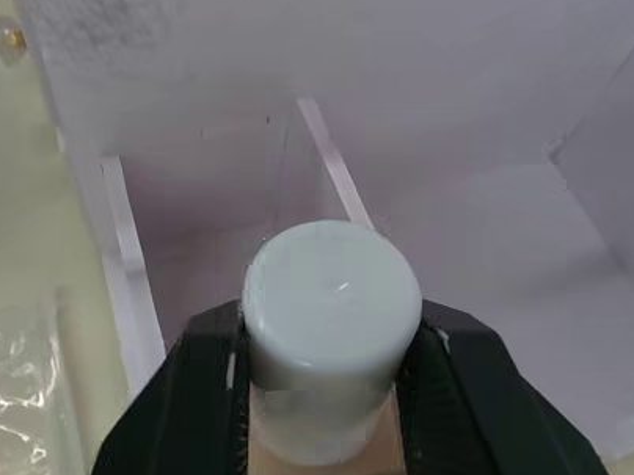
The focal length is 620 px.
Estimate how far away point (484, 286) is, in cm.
21.8
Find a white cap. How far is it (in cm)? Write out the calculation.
Pixel: (333, 297)
Endpoints: (243, 295), (421, 300)
Size in pixels = sqrt((421 - 243)^2 + (300 - 295)^2) = 178 px
Physical size: about 2.5 cm
Distance from the camera = focal length * physical size / size in pixels = 620 * 2.5 / 178 = 8.7 cm
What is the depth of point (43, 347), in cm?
20.1
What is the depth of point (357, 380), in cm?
8.4
